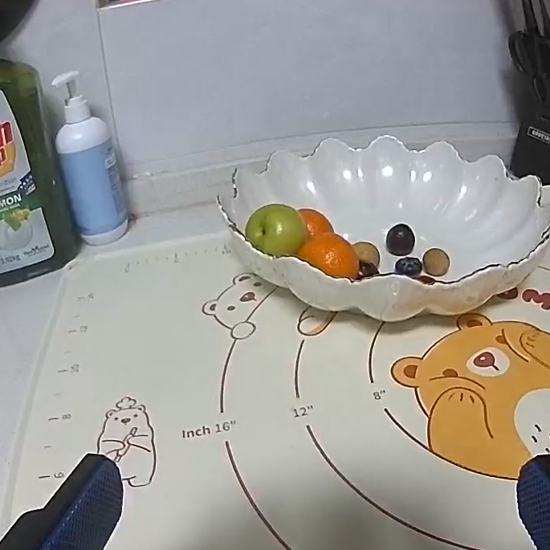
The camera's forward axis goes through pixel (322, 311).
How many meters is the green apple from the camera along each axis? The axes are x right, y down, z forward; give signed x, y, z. -0.030, -0.063, 0.358
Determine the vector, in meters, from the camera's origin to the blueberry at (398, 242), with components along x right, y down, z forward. 0.069, -0.066, 0.421
